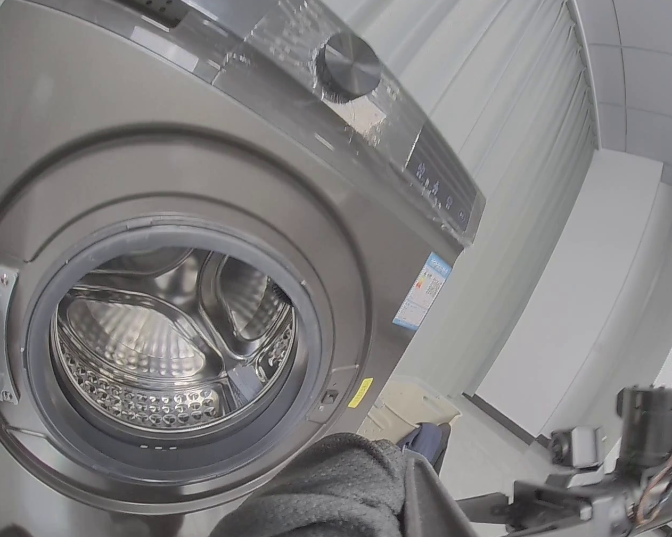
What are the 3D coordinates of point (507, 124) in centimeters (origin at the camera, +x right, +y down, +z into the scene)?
(82.3, -76.7, 116.4)

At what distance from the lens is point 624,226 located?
165.2 cm

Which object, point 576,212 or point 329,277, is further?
point 576,212

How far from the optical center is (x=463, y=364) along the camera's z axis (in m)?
1.821

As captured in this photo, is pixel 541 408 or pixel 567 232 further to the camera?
pixel 567 232

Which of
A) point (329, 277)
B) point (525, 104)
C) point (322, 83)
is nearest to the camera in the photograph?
point (322, 83)

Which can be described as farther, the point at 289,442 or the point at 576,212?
the point at 576,212

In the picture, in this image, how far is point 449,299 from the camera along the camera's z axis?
1.424m

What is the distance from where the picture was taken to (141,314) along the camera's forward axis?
483 millimetres

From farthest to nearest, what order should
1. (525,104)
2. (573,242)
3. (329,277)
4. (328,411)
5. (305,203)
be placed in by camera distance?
(573,242)
(525,104)
(328,411)
(329,277)
(305,203)

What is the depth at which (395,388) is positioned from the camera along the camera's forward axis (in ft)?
3.196

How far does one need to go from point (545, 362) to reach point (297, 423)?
7.756ft

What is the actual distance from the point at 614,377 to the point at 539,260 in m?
1.224

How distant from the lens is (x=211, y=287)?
1.768ft

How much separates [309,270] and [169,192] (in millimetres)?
155

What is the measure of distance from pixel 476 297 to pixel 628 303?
157.1cm

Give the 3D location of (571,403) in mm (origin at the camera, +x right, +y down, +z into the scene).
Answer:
(1947, 1097, 1595)

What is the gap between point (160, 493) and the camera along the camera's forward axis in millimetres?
270

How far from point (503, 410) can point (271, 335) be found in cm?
225.4

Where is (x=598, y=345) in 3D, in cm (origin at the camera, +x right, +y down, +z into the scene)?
(217.2, 58.2, 159.9)

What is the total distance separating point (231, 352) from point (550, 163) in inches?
85.25

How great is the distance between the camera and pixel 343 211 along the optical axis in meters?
0.287

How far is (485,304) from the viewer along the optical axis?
1.650 metres
